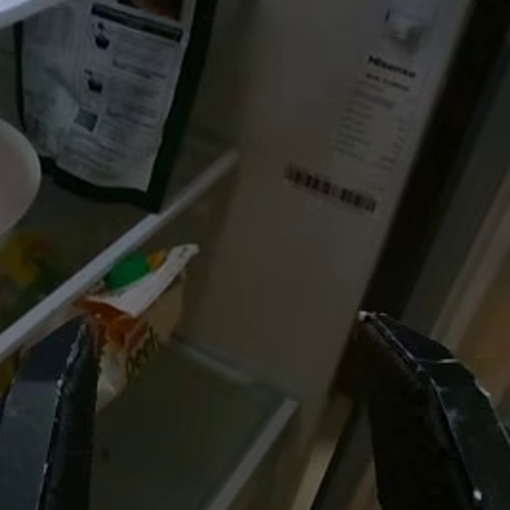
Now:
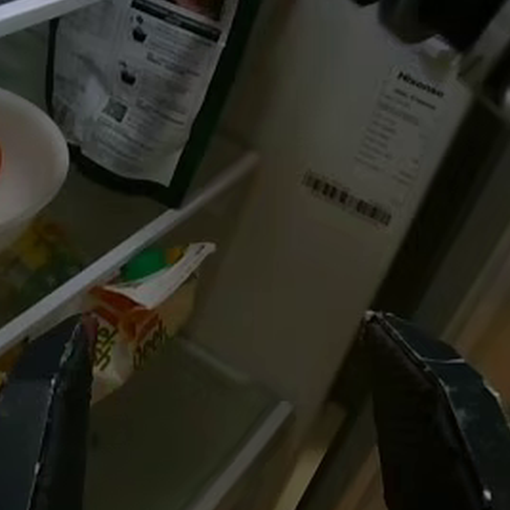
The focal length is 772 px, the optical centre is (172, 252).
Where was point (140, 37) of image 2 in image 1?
[103, 44]
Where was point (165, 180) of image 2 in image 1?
[142, 185]
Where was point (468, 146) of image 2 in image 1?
[445, 124]
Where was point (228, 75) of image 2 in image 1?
[194, 74]
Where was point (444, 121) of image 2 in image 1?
[419, 101]
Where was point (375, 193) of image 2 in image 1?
[358, 181]
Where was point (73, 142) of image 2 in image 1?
[47, 155]
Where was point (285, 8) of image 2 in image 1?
[250, 2]
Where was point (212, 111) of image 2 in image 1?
[182, 112]
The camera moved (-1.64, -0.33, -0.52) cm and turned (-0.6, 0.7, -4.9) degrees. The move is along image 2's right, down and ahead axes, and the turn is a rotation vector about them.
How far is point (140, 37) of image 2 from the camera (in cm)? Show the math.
In image 1: (103, 44)
Lens distortion: small
Corrected for the turn = (103, 44) rotated by (0.6, -0.7, 4.9) degrees = (112, 30)
Parallax in x = 112 - 140 = -28 px
Pixels from centre = 112 - 172 = -60 px
Depth = (focal length * move right - pixels from centre * move ahead) / parallax = (772 * (-1.64) - (-60) * (-0.52)) / (-28) = (-1266.08 - 31.2) / (-28) = -1297.28 / (-28) = 46.3 cm
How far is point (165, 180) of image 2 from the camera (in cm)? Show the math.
In image 1: (142, 185)
Lens distortion: small
Corrected for the turn = (142, 185) rotated by (0.6, -0.7, 4.9) degrees = (139, 174)
Parallax in x = 139 - 165 = -26 px
Pixels from centre = 139 - 172 = -33 px
Depth = (focal length * move right - pixels from centre * move ahead) / parallax = (772 * (-1.64) - (-33) * (-0.52)) / (-26) = (-1266.08 - 17.16) / (-26) = -1283.24 / (-26) = 49.4 cm
